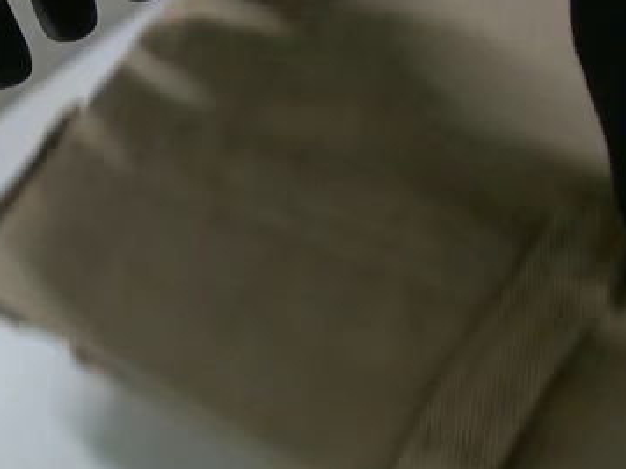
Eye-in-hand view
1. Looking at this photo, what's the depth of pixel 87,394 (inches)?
9.3 inches
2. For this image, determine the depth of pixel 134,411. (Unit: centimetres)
22.1 centimetres
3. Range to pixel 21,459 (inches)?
8.8 inches
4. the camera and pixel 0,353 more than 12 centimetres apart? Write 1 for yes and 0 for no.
1
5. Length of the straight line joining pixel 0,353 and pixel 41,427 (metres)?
0.063 metres
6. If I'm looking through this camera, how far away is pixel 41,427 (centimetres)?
23.1 centimetres
